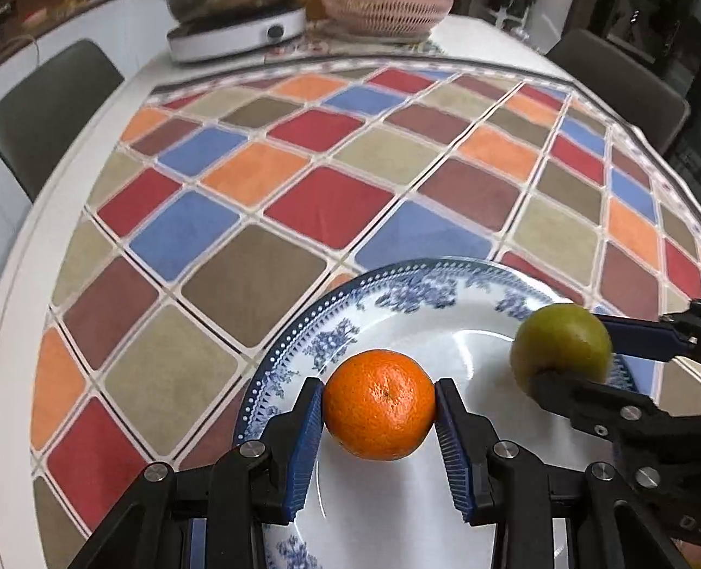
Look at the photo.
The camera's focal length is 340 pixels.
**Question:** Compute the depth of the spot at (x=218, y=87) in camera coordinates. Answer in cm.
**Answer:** Around 35.6 cm.

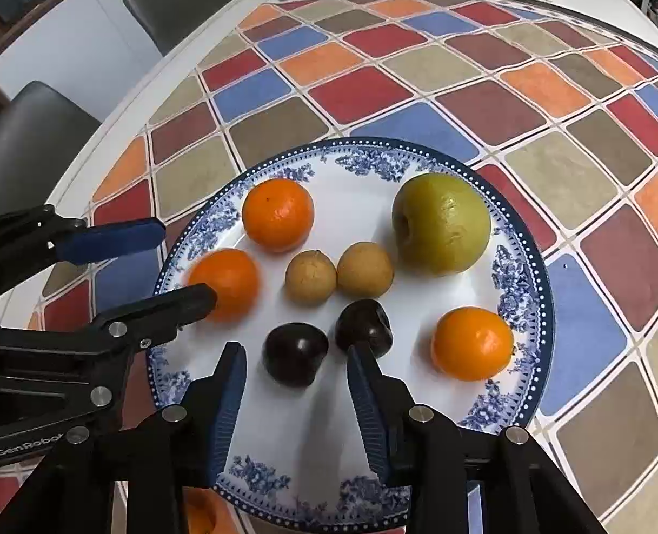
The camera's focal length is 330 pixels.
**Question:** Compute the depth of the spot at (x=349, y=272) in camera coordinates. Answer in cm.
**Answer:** Around 15.5 cm.

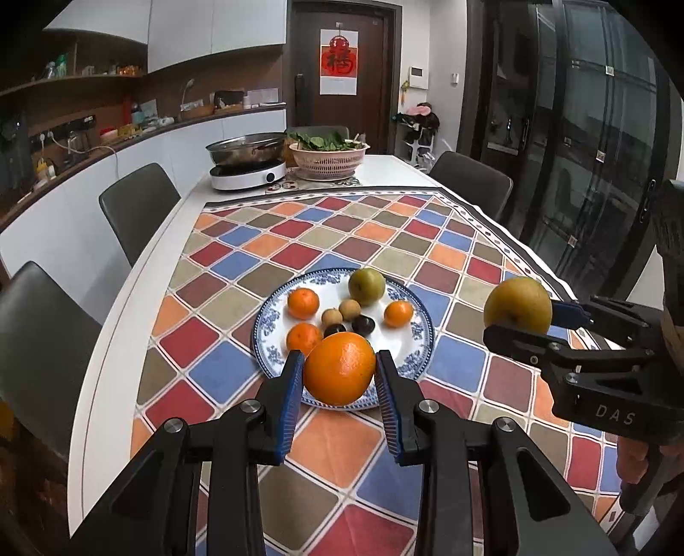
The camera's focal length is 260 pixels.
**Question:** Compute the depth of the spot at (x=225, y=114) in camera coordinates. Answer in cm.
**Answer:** Around 141.4 cm.

